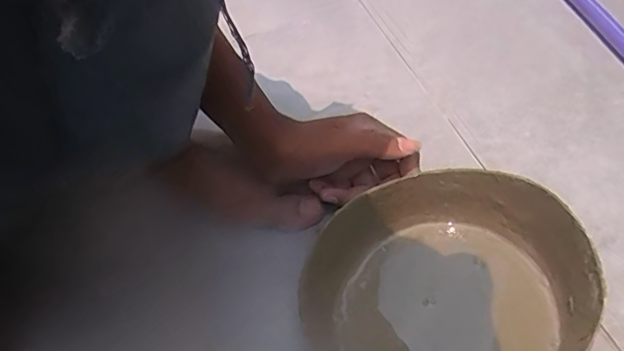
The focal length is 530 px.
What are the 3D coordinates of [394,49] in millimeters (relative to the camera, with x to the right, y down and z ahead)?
(91, -135, 576)

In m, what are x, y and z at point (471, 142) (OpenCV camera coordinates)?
(0.148, -0.031, 0.477)

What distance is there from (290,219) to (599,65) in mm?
348

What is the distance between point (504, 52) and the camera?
552 mm

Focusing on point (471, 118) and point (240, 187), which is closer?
point (240, 187)

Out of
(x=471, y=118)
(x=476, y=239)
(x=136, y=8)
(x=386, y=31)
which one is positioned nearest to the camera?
(x=136, y=8)

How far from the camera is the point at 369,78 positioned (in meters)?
0.557

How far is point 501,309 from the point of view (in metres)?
0.363

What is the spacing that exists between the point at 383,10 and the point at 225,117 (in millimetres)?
275

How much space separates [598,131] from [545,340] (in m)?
0.219

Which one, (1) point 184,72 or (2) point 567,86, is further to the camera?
(2) point 567,86

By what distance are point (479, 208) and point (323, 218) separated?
13.4cm

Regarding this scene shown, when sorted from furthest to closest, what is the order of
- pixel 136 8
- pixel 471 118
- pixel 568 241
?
1. pixel 471 118
2. pixel 568 241
3. pixel 136 8

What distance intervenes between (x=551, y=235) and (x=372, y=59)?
0.985 ft

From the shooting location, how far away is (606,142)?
1.465 ft

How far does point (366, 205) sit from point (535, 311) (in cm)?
14.3

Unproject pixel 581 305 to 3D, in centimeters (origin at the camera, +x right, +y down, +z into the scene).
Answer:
(16.9, 8.1, 30.9)

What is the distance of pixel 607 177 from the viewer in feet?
1.383

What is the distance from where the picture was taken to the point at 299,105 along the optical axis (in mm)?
560

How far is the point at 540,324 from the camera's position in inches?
13.67

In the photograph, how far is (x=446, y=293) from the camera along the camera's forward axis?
1.252 ft

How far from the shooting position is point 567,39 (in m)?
0.545

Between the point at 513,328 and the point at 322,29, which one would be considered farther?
the point at 322,29
